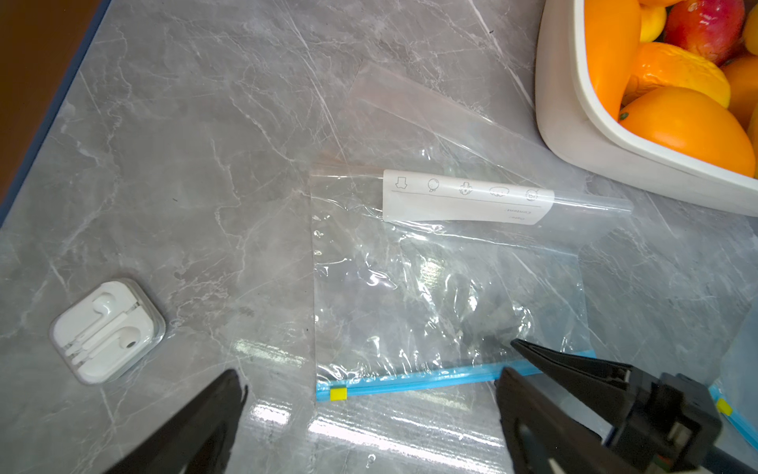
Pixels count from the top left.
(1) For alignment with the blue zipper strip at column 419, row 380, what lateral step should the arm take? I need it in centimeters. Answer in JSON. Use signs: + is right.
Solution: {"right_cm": 4.3}
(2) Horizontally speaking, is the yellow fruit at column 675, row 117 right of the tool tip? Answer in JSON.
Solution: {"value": true}
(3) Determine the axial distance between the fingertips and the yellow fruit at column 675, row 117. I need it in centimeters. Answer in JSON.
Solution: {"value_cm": 18.7}
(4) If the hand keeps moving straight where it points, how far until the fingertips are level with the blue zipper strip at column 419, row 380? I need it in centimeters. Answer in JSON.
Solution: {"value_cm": 9.2}
